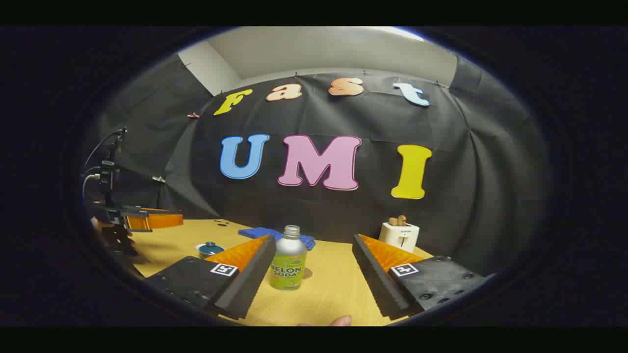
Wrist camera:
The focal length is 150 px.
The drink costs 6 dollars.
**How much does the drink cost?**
6 dollars.

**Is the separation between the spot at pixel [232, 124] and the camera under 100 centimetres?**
Yes.

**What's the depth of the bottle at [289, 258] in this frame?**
25 centimetres.

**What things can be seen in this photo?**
A bottle, a white box, a blue cloth and a small bowl-like container on a wooden table, with gripper jaws in front and colourful letters on a dark backdrop.

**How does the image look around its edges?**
Dark, with a rounded fisheye border.

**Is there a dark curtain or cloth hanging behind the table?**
Yes, there is.

